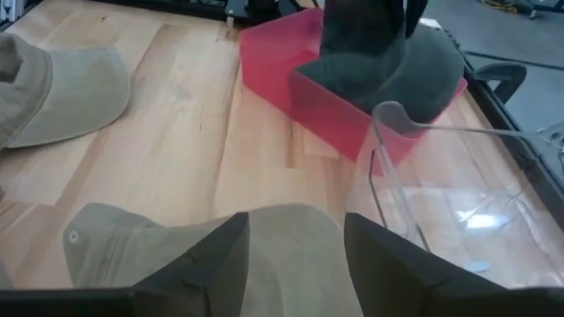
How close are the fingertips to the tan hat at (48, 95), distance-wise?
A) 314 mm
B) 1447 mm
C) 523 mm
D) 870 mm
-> A)
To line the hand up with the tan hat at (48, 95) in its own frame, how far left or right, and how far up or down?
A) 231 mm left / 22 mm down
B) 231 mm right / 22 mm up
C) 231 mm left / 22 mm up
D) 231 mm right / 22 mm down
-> C)
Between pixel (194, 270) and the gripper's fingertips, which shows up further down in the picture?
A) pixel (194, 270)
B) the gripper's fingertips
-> A)
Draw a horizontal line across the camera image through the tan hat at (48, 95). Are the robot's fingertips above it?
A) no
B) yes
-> A)
